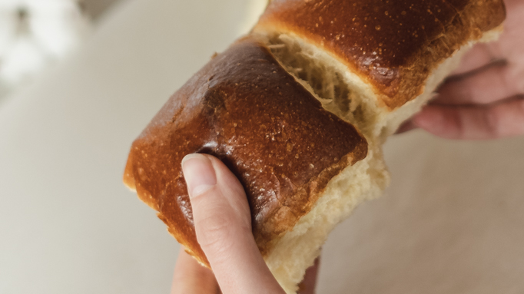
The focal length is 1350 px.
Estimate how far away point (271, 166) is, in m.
0.421
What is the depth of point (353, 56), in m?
0.436
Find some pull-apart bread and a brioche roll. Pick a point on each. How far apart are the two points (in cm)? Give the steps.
Pull-apart bread: at (317, 92), depth ≈ 44.9 cm
Brioche roll: at (263, 157), depth ≈ 42.1 cm
Gap across the image ≈ 2.6 cm
Depth gap = 44.9 - 42.1 = 2.8 cm
Distance = √(gap across the image² + depth gap²) = √(2.6² + 2.8²) = 3.8 cm
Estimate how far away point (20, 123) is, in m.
0.554
